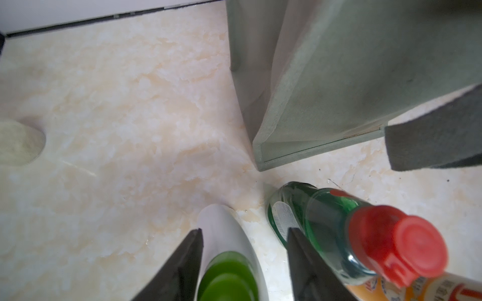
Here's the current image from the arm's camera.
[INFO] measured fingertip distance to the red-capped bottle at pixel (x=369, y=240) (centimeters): 6.1
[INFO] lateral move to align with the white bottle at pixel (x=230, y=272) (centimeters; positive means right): -0.6
